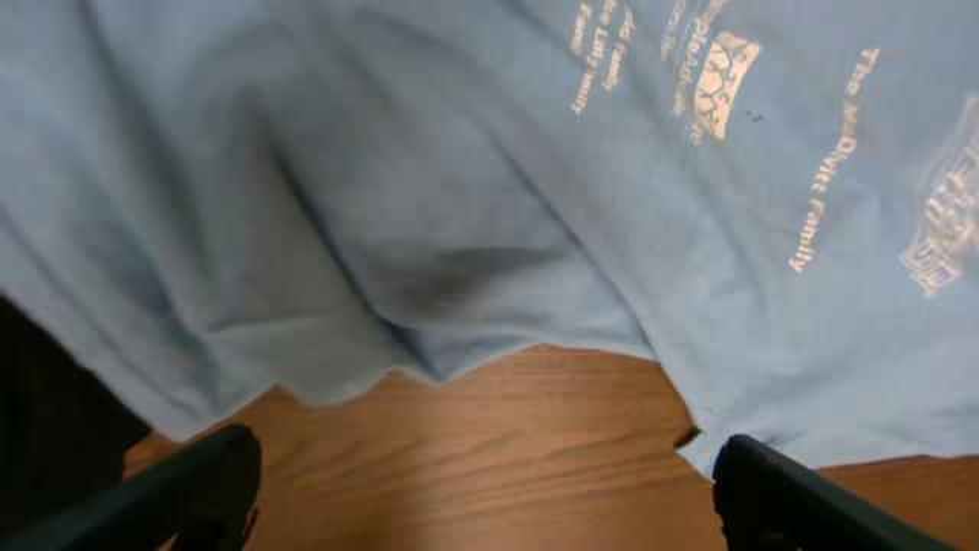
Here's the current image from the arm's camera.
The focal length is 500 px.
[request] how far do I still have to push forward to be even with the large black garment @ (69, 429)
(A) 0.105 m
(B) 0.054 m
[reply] (A)
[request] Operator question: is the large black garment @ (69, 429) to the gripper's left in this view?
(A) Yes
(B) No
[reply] (A)
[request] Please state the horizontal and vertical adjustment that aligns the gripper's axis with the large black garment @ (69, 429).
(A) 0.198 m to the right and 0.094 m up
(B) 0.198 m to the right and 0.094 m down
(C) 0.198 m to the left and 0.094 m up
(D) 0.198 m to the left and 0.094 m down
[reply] (D)
